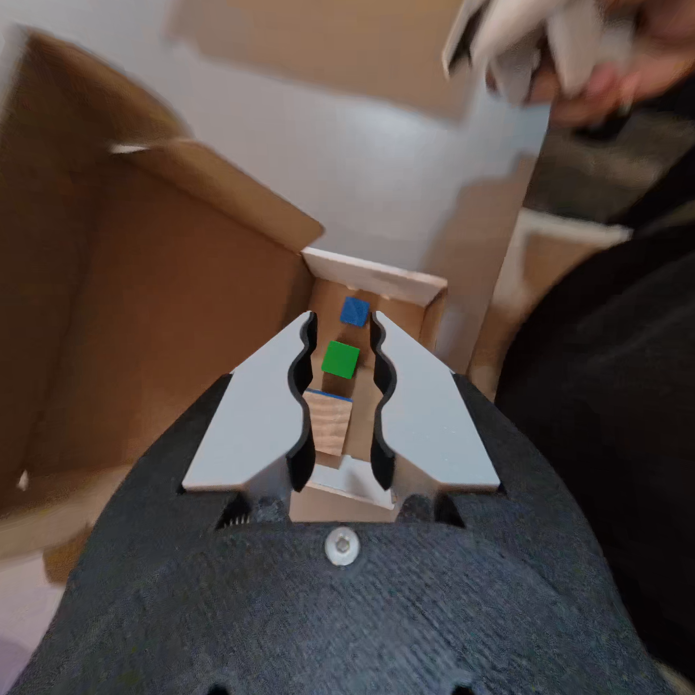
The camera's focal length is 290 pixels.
> What is the Euclidean distance between the tall cardboard panel at (181, 282) and the blue cube at (354, 311)?
123 mm.
> What is the depth value of the tall cardboard panel at (181, 282)?
154 mm.
> From where this photo was taken, how far away is the box lid at (131, 300)?
139 mm.
> Would you say the surface at (566, 495) or the surface at (242, 63) is farther from the camera?
The surface at (242, 63).
